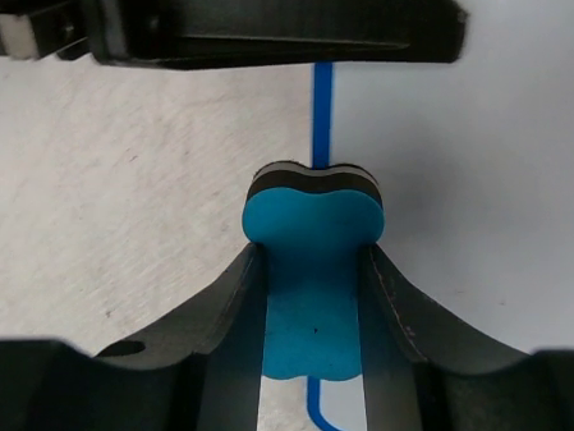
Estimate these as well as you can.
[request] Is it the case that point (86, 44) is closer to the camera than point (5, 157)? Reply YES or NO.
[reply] YES
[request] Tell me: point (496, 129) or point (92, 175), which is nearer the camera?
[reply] point (496, 129)
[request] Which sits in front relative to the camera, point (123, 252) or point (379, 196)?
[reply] point (379, 196)
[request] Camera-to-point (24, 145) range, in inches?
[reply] 11.3 inches
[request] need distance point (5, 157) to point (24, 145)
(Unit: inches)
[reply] 0.5 inches
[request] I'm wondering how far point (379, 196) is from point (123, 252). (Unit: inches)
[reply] 6.9 inches
